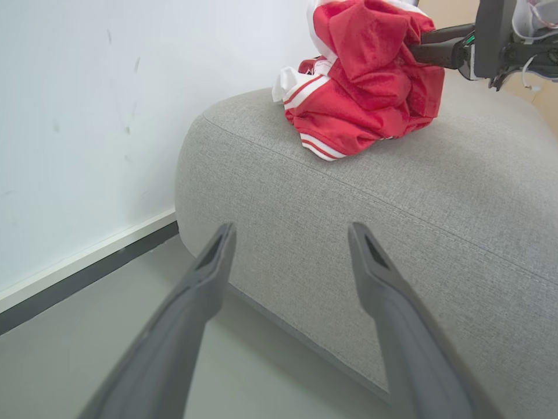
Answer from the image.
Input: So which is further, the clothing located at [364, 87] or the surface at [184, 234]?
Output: It's the surface at [184, 234].
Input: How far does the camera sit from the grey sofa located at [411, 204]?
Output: 26.9 cm from the camera.
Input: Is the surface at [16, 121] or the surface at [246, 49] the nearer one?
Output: It looks like the surface at [16, 121] is nearer.
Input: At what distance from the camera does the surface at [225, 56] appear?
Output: Around 54.7 cm.
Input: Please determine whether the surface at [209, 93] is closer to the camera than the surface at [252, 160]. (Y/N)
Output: N.
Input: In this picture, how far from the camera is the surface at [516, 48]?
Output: Roughly 23.1 cm from the viewpoint.
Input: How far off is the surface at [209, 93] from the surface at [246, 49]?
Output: That's roughly 12.5 cm.
